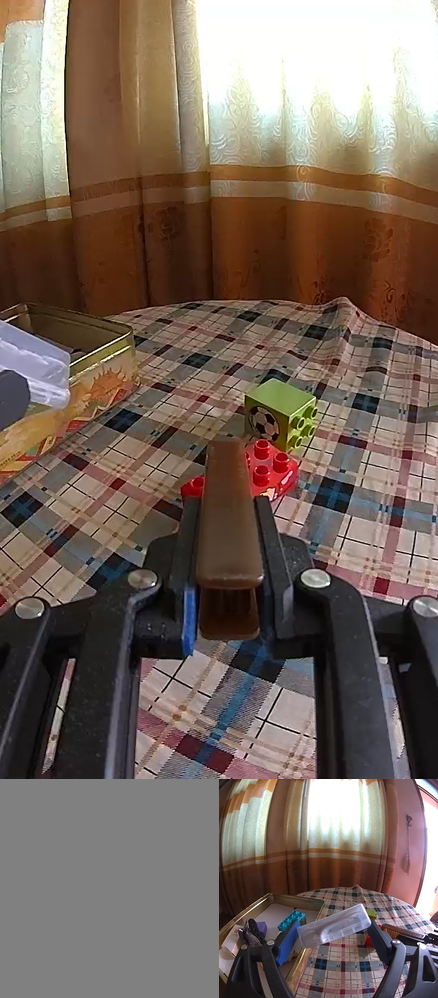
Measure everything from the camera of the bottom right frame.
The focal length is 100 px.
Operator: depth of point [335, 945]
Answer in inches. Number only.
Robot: 7.8
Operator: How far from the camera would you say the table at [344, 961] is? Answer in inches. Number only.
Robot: 6.2
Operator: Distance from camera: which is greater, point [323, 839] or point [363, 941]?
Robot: point [323, 839]
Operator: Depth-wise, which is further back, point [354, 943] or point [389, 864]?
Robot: point [389, 864]
